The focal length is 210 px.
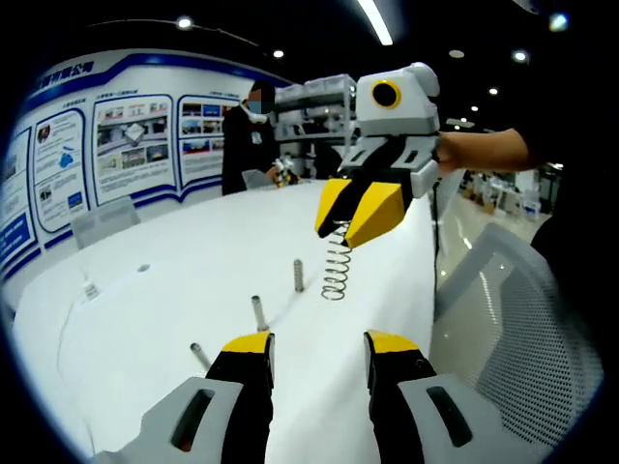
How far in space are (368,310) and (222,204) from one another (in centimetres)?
95.0

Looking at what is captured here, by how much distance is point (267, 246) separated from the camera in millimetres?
510

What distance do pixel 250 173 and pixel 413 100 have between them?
4.750 feet

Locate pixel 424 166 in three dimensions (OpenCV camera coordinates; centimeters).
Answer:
(7.8, -5.1, 12.7)

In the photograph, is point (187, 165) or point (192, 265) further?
point (187, 165)

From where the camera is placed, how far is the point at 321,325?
10.57 inches

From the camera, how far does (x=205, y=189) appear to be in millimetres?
2217

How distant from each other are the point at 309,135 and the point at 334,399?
251.4cm

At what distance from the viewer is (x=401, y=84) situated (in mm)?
127

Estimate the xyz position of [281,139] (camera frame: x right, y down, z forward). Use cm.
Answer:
(-46.9, -134.4, 258.4)

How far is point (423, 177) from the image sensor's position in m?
0.125

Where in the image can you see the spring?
(336,270)

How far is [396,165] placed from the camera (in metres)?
0.136

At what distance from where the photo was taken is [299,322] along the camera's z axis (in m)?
0.274

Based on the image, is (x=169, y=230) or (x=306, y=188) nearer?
(x=169, y=230)

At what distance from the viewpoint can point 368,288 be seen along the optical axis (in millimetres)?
345

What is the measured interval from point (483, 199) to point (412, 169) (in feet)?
18.566
